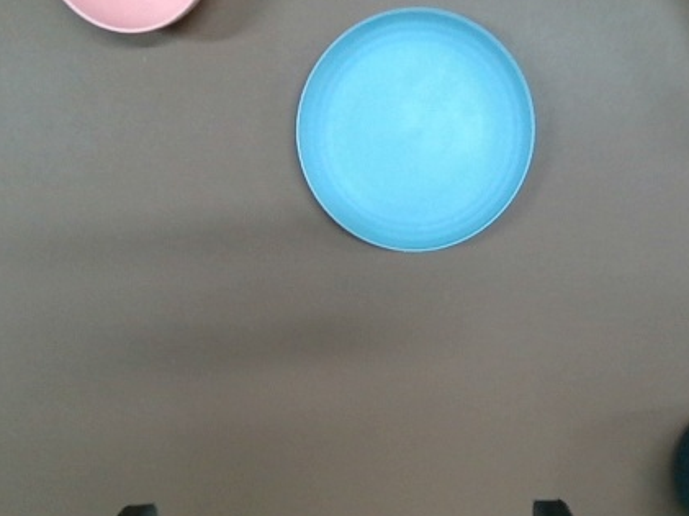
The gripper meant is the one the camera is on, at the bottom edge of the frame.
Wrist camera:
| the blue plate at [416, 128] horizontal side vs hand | right |
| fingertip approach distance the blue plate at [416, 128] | 40.6 cm |
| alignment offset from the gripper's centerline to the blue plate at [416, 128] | right: 3.7 cm, up: 14.5 cm |
